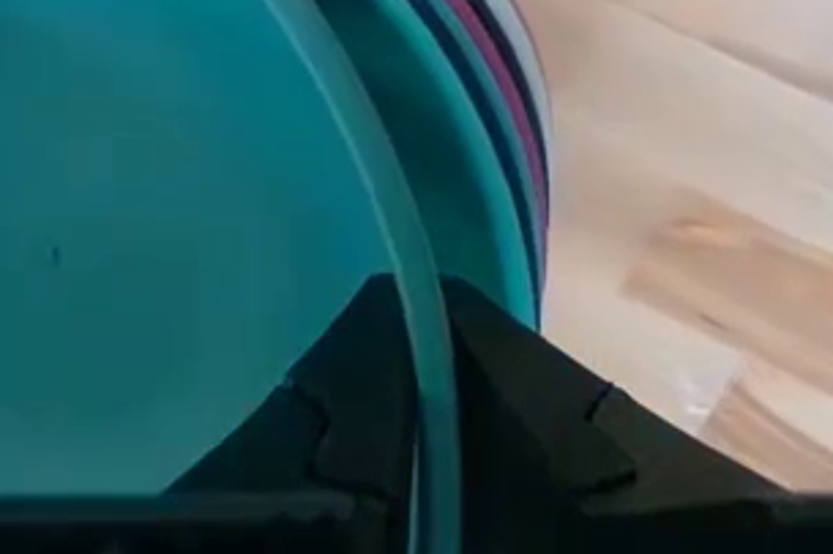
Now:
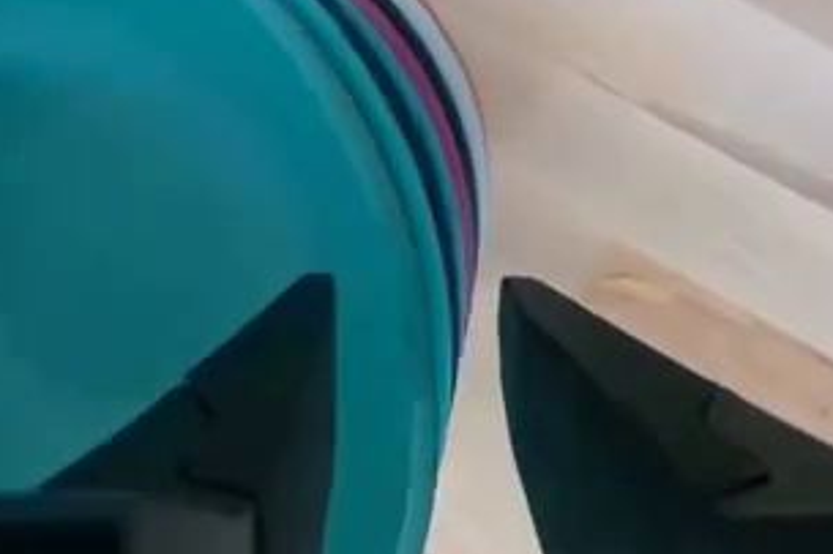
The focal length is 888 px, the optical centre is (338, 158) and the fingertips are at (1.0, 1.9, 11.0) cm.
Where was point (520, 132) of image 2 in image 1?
[581, 79]
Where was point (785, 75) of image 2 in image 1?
out of view
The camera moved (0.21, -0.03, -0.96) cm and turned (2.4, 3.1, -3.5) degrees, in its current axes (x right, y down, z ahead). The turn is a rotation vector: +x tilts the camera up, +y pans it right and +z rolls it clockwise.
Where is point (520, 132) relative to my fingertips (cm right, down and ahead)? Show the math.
Same point in image 1: (581, 79)
Lens distortion: small, but the shift is too small to rely on once the turn is undone
Estimated depth ≈ 30.8 cm
Right of the camera = (x - centre x) · depth / focal length = (520 - 338) · 30.8 / 888 = 6.3 cm
Down from the camera = (y - centre y) · depth / focal length = (132 - 158) · 30.8 / 888 = -0.9 cm
Offset = (right, down, depth) - fingertips = (6.3, -0.9, 30.8) - (1.0, 1.9, 11.0) = (5.3, -2.8, 19.8) cm
Would closing now pinch that exact spot? no
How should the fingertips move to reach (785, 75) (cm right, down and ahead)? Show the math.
Same point in image 1: out of view, so can't triangulate
Estimated depth ≈ 29.0 cm
Right of the camera = (x - centre x) · depth / focal length = (785 - 338) · 29.0 / 888 = 14.6 cm
Down from the camera = (y - centre y) · depth / focal length = (75 - 158) · 29.0 / 888 = -2.7 cm
Offset = (right, down, depth) - fingertips = (14.6, -2.7, 29.0) - (1.0, 1.9, 11.0) = (13.6, -4.6, 18.0) cm
Would closing now pinch that exact spot? no
